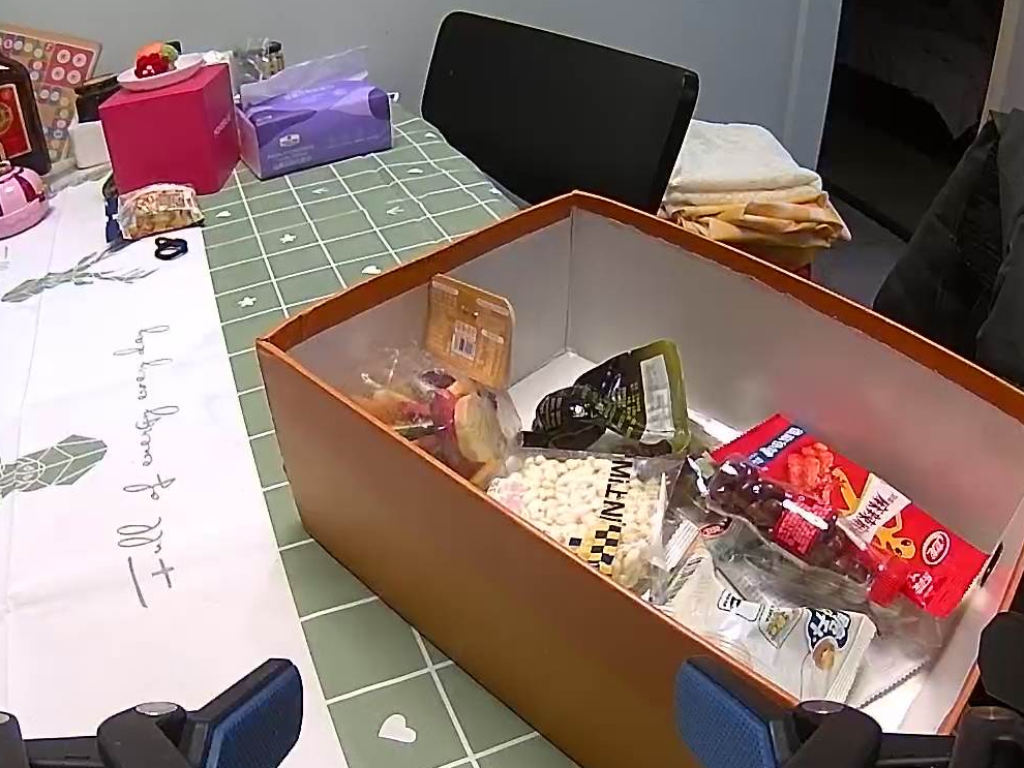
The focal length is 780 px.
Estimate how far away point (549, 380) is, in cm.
48.0
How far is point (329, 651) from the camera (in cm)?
34.3
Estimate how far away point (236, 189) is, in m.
0.74
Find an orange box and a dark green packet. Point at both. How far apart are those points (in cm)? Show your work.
Orange box: at (596, 280), depth ≈ 44.8 cm
Dark green packet: at (625, 406), depth ≈ 40.4 cm
Gap across the image ≈ 8.1 cm
Depth gap = 44.8 − 40.4 = 4.4 cm
Distance = √(gap across the image² + depth gap²) = √(8.1² + 4.4²) = 9.2 cm
